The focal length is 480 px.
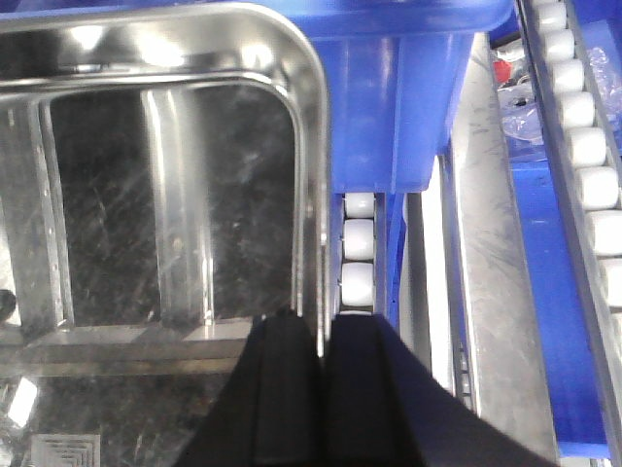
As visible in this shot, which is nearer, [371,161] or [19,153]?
[19,153]

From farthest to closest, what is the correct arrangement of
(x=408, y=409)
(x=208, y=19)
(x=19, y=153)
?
(x=19, y=153), (x=208, y=19), (x=408, y=409)

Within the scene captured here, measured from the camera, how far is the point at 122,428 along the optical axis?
184 mm

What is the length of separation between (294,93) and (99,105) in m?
0.082

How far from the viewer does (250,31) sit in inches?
6.11

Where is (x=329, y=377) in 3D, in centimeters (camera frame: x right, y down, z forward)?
(0.3, 3.1, 9.3)

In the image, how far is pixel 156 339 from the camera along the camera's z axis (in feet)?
0.629

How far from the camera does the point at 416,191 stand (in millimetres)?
353

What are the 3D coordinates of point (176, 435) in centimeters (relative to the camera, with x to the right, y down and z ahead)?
(-5.1, 8.0, 18.1)

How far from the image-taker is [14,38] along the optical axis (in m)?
0.165

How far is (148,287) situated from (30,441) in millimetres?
74

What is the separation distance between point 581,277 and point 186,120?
27.3 cm

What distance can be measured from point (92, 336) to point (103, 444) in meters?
0.041

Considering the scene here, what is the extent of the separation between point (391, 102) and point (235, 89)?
0.123 meters

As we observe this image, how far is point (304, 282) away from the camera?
0.503ft

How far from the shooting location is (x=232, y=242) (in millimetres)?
188

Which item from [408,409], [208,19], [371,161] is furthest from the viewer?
[371,161]

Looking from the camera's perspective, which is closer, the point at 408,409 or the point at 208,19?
the point at 408,409

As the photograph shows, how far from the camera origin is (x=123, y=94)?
190 mm

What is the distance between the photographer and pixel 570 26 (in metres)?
0.415

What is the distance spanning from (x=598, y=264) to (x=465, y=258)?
93 millimetres

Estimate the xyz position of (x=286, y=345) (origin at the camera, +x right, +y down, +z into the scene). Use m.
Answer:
(-0.006, 0.027, 0.101)

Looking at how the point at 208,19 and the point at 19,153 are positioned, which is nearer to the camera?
the point at 208,19
